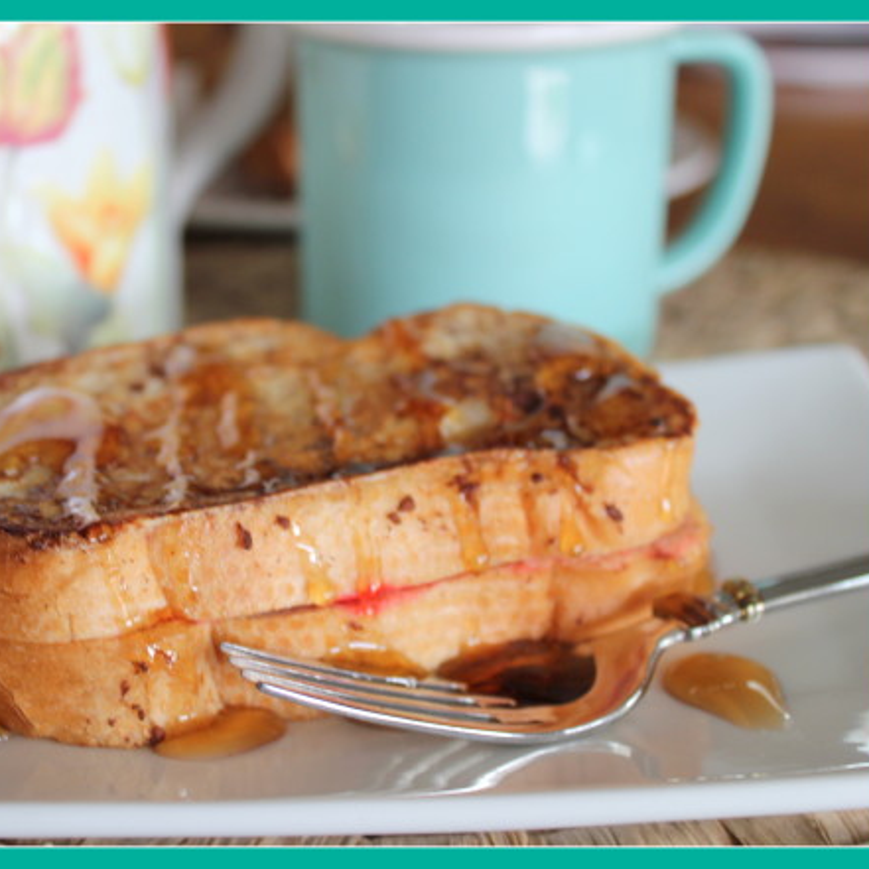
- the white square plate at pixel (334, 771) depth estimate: 0.337 m
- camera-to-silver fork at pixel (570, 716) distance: 0.346 m
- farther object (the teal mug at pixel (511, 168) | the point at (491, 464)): the teal mug at pixel (511, 168)
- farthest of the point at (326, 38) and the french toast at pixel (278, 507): the point at (326, 38)
